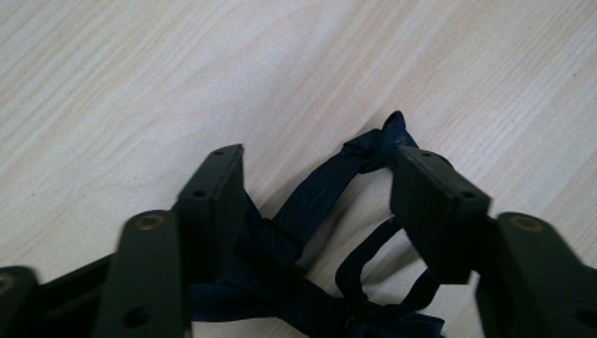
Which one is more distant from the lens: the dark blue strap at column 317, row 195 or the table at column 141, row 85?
The table.
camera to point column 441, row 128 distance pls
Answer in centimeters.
13.1 centimeters.
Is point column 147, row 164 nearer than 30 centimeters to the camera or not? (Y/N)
Y.
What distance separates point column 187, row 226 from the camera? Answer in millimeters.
75 millimeters.
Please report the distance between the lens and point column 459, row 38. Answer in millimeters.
134 millimeters.
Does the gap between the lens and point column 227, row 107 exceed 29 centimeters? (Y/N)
N.
